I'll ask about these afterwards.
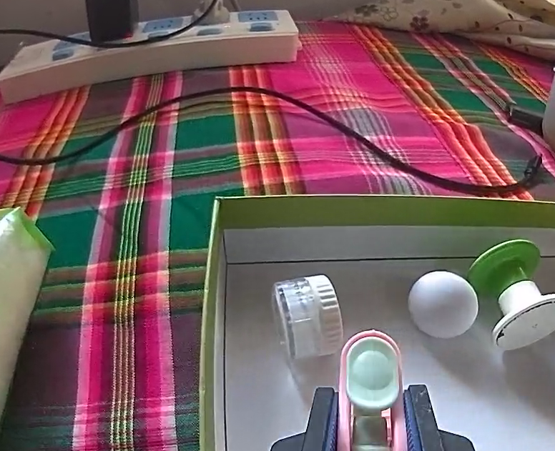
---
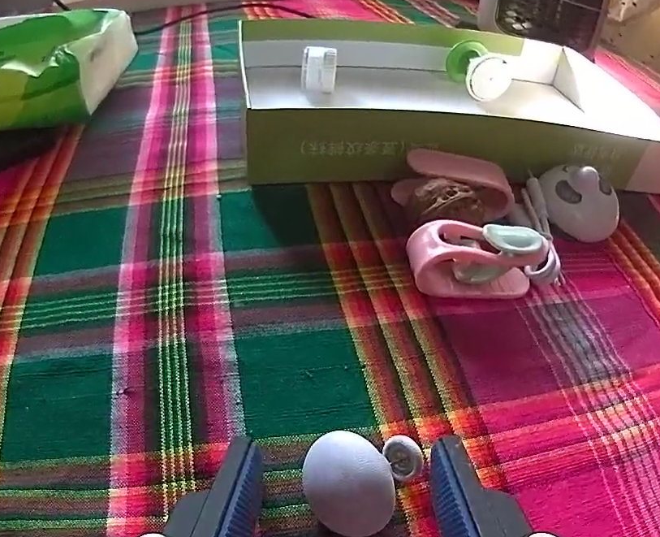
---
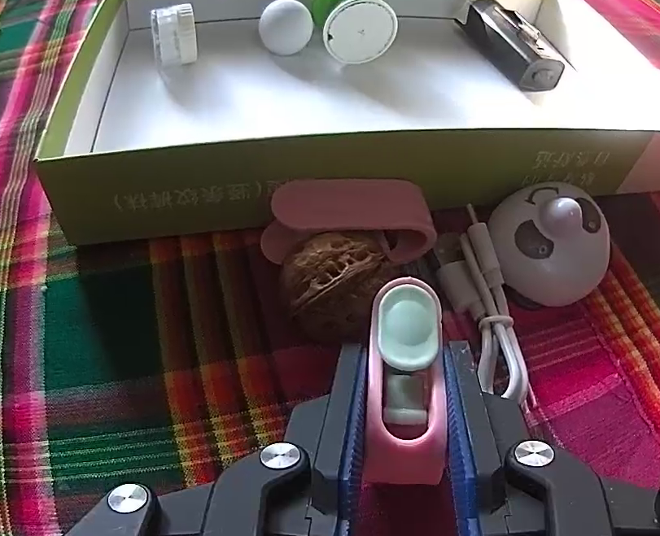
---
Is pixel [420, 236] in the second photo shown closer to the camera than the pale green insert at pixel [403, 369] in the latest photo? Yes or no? No
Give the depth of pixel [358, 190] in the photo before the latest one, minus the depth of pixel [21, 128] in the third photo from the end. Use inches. -2.7 inches
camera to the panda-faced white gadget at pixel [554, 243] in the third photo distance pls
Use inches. ~5.5 inches
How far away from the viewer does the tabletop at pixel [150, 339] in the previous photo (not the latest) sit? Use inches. ~5.9 inches
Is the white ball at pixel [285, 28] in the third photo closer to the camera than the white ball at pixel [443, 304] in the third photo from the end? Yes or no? No
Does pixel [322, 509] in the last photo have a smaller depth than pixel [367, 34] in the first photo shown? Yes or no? Yes
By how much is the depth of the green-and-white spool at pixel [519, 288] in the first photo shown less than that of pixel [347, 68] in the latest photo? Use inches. 2.9 inches
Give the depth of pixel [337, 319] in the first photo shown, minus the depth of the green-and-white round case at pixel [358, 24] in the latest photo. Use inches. -2.5 inches
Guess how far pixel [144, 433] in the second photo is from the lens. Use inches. ~5.0 inches
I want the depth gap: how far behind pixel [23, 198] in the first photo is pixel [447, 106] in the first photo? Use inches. ~3.2 inches
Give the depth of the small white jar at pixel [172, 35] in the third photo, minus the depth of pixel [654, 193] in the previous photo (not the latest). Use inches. -2.4 inches
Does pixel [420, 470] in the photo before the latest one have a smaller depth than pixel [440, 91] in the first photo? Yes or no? Yes
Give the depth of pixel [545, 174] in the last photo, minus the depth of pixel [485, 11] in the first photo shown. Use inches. -9.6 inches
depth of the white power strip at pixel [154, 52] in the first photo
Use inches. ~12.6 inches
